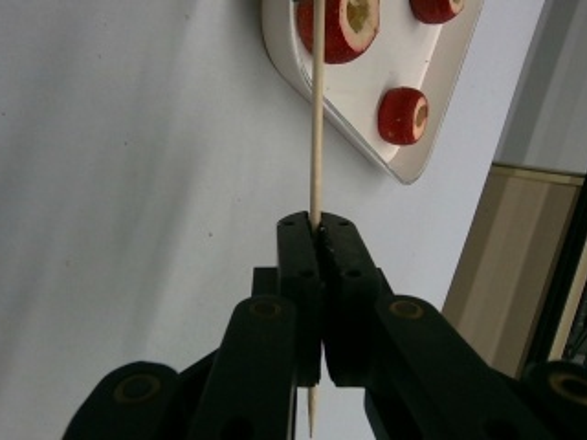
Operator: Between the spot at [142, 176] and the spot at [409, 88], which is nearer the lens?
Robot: spot at [142, 176]
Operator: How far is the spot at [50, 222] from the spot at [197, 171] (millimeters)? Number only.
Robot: 46
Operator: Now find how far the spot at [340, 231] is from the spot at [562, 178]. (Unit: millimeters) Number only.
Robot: 1451
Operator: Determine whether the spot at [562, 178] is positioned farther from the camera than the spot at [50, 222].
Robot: yep
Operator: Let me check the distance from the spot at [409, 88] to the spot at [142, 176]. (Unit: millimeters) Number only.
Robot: 145
